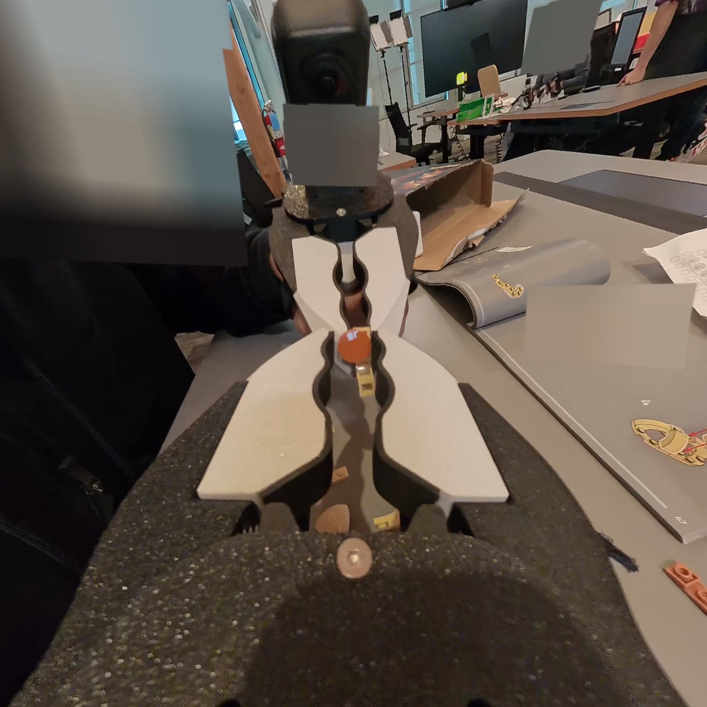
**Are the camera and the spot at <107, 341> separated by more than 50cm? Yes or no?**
no

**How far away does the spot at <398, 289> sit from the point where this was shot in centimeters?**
about 16.0cm

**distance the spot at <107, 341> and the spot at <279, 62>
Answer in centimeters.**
about 23.7cm

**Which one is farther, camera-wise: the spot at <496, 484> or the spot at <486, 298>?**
the spot at <486, 298>

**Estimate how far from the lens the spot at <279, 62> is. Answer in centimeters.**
about 13.9cm

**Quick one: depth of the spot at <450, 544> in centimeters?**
about 5.2cm

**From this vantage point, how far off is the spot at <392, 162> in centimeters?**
about 176.6cm

